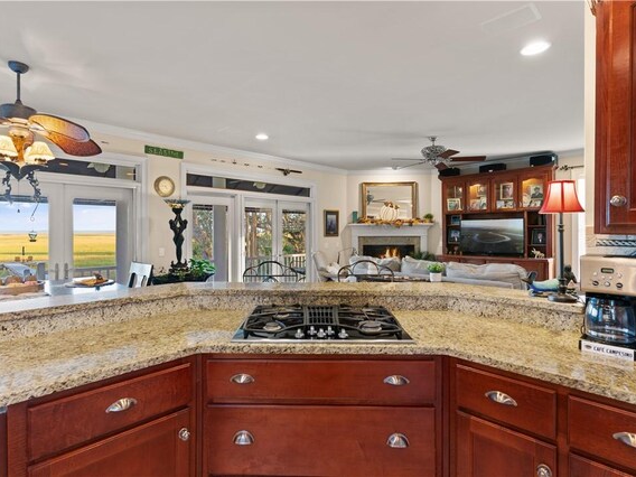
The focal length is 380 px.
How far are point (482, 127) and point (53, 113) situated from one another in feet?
16.2

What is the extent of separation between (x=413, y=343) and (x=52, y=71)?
10.8 feet

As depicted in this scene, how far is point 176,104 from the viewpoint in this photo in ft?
12.2

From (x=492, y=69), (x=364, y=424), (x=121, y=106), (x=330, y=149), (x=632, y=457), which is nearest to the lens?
(x=632, y=457)

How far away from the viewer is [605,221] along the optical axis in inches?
57.5

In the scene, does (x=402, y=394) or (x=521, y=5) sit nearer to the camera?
(x=402, y=394)

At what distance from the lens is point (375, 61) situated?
2847mm

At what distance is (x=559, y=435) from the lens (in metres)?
1.29

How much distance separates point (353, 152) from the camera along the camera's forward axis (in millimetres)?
6252

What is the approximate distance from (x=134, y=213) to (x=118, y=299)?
3.19 meters

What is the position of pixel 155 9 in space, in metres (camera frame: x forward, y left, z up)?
(2.10, 0.93, 1.30)

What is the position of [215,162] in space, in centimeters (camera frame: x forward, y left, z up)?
(572, 157, 116)

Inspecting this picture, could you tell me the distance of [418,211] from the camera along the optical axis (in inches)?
323

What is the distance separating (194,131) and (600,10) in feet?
14.0

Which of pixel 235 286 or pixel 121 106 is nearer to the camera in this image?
pixel 235 286

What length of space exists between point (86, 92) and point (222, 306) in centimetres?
251

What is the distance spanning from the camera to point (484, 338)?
5.60 ft

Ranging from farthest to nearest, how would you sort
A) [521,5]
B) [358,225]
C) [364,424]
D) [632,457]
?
1. [358,225]
2. [521,5]
3. [364,424]
4. [632,457]

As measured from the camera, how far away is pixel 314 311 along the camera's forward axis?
79.6 inches

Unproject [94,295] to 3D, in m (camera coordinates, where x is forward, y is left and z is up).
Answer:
(2.07, 1.26, -0.32)

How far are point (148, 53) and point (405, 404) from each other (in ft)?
8.95

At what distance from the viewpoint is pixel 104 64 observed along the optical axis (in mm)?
2768
